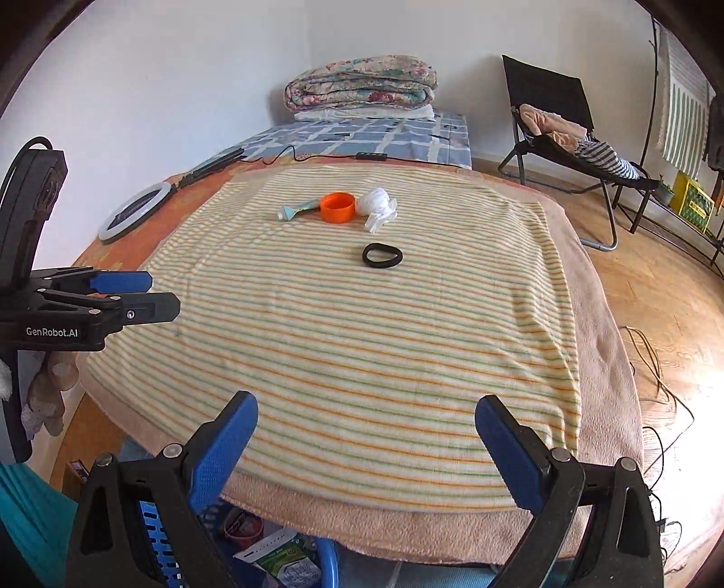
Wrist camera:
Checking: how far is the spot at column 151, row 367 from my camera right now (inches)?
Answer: 8.4 in from the camera.
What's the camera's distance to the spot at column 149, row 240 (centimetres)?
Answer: The spot at column 149, row 240 sits about 41.0 cm away.
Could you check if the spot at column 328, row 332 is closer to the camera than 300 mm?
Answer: Yep.
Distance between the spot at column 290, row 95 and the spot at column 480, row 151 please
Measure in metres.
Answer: roughly 1.170 m
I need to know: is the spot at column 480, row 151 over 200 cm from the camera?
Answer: Nope.
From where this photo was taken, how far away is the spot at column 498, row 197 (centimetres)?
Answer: Somewhere near 37.6 cm.
